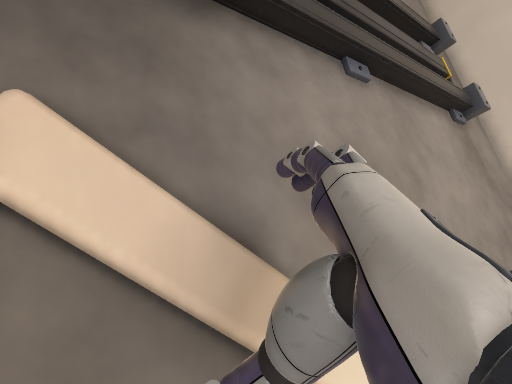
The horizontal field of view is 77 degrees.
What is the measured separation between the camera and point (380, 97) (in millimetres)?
557

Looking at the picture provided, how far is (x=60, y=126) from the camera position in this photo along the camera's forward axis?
0.633 feet

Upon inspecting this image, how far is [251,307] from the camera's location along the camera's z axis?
0.732 feet

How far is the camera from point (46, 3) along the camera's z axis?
244 millimetres

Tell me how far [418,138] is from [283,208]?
1.331 feet

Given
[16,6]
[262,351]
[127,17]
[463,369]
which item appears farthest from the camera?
[127,17]

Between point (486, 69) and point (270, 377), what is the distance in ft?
3.663

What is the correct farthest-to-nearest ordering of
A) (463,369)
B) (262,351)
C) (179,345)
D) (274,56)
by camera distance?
(274,56)
(179,345)
(262,351)
(463,369)

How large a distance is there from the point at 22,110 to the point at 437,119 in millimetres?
746

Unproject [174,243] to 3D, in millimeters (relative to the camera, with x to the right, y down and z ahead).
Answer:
(-53, 33, 207)

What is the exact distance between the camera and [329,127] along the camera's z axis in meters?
0.419

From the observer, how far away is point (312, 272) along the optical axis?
10.1cm

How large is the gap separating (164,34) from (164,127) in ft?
0.346

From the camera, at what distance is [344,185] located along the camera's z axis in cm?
12.0

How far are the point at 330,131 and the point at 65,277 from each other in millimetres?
336

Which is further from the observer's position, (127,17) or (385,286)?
(127,17)

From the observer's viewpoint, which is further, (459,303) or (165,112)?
(165,112)

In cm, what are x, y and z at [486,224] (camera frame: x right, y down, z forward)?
(45.2, 6.4, 62.9)

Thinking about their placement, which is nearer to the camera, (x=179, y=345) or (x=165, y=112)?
(x=179, y=345)

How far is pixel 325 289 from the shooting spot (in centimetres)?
9.5

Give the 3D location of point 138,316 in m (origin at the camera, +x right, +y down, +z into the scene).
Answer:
(-0.073, 0.077, 0.199)

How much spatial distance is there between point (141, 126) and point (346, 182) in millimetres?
187

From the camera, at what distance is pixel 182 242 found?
211 millimetres
